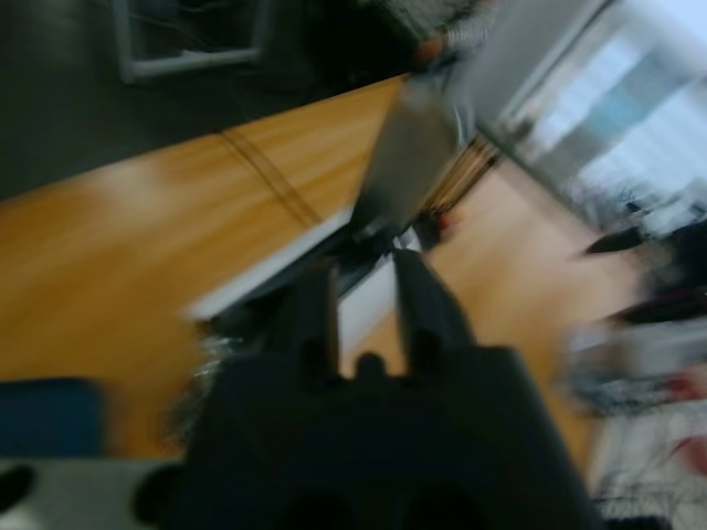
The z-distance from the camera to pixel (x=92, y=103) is 1.345 meters.
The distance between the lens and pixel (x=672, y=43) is 1.471 meters.
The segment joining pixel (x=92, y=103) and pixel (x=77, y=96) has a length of 0.063 meters.
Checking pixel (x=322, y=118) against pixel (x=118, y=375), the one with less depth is pixel (x=118, y=375).
